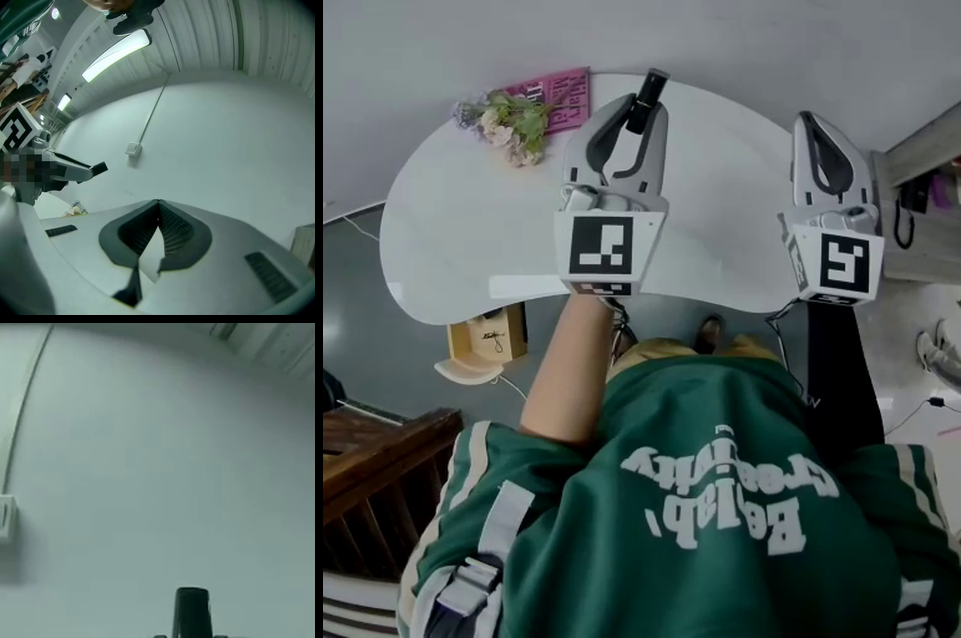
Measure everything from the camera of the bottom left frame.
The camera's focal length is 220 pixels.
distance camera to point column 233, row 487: 63.1 centimetres
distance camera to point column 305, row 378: 156.8 centimetres
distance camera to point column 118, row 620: 35.2 centimetres
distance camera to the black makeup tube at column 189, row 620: 10.5 centimetres
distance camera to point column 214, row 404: 83.9 centimetres
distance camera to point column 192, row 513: 53.2 centimetres
